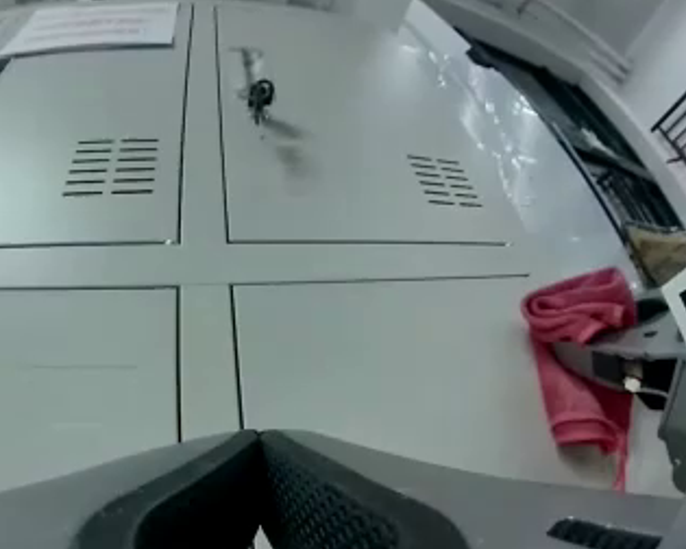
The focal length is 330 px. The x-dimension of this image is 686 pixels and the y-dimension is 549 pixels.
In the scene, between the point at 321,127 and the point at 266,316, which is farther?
the point at 321,127

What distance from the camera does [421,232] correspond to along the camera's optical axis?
0.266 metres

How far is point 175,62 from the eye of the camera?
0.272 m

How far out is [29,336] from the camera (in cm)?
12.2

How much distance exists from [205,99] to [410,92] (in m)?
0.251

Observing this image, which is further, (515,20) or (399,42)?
(515,20)

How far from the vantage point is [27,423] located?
0.105 metres

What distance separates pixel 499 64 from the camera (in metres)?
3.230

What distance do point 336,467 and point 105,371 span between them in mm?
129

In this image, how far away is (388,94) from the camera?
36.4 centimetres

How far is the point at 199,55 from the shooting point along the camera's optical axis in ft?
0.949

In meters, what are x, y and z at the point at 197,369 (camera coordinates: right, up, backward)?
(-0.074, -0.050, -0.155)

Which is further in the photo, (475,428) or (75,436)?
(475,428)

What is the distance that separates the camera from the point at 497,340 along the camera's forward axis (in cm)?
24.4

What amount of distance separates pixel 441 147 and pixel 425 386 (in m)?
0.249

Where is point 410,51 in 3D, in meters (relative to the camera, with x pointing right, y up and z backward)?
(0.121, 0.342, -0.469)

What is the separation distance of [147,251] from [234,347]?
80 millimetres
